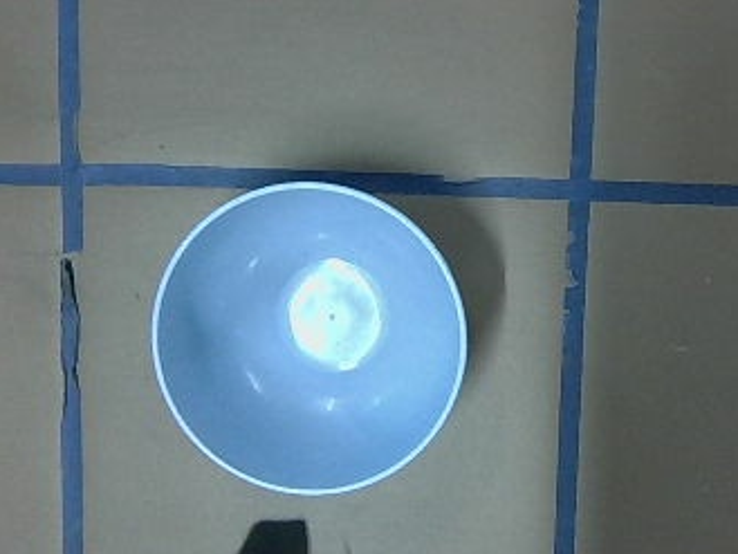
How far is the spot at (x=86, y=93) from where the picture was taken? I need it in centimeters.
50.8 centimetres from the camera.

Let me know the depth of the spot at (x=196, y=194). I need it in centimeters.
That's 51.0 centimetres.

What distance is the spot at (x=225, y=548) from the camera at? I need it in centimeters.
Depth: 53.6 centimetres.

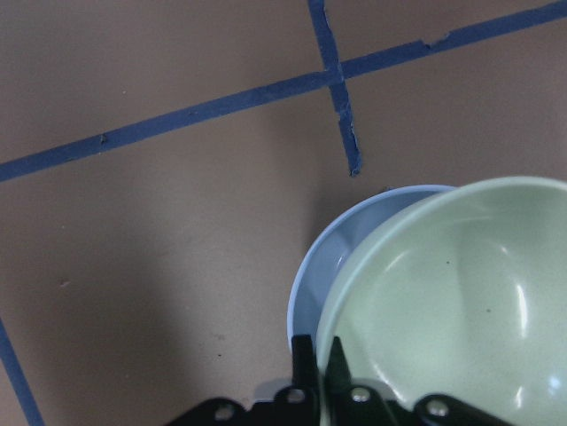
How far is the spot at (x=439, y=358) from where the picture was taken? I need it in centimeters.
18.9 centimetres from the camera.

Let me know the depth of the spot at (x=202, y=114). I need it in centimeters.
That's 23.7 centimetres.

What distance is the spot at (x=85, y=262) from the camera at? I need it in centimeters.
Depth: 24.6 centimetres.

